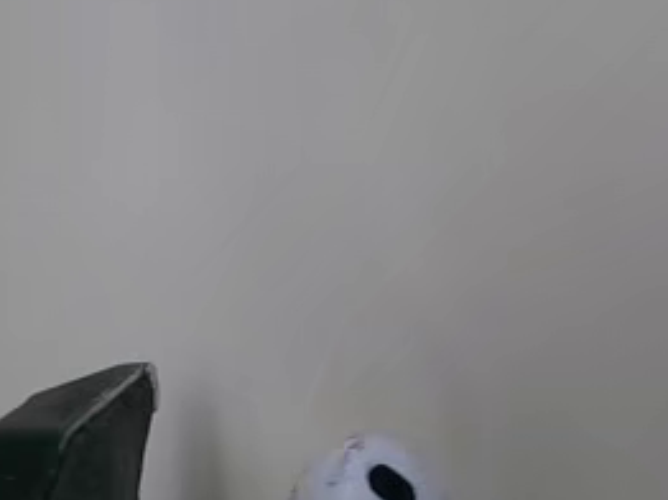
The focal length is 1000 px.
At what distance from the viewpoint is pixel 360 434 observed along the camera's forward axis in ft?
0.373

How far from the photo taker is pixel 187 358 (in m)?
0.119

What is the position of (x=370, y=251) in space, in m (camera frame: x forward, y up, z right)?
(0.120, 0.000, 0.004)

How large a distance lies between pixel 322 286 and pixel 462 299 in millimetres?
17

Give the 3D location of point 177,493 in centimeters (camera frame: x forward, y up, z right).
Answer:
(11.6, -2.8, -1.8)

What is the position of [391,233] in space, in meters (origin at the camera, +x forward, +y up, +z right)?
(0.120, 0.002, 0.007)

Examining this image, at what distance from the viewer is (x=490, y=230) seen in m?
0.119

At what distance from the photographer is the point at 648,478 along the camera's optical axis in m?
0.111

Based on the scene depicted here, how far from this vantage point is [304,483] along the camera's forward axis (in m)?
0.110

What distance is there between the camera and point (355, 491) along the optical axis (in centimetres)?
10.4

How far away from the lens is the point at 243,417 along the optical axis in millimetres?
117

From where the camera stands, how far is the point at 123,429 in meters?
0.098

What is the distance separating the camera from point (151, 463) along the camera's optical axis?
0.117 m
